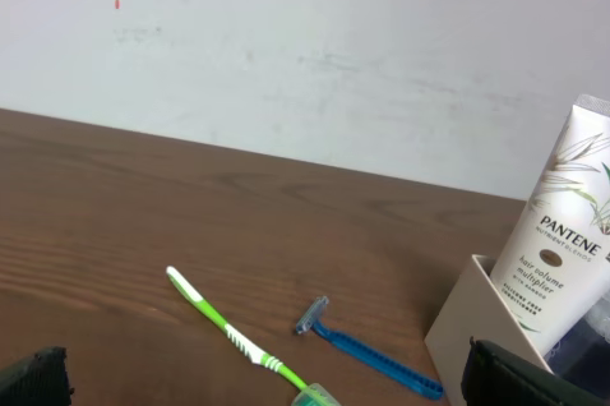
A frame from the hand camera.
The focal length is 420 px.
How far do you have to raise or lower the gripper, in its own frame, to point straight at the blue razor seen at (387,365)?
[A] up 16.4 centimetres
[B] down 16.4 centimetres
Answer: B
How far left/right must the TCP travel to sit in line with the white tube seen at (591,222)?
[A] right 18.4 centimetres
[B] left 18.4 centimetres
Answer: A
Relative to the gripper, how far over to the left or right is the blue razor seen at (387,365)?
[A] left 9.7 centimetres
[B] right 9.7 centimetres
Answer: B
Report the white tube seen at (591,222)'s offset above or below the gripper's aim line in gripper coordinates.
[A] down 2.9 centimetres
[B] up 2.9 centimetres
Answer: A
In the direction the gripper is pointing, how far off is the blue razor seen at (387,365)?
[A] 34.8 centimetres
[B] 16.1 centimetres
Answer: B
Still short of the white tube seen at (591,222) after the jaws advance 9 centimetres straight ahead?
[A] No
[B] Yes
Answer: B
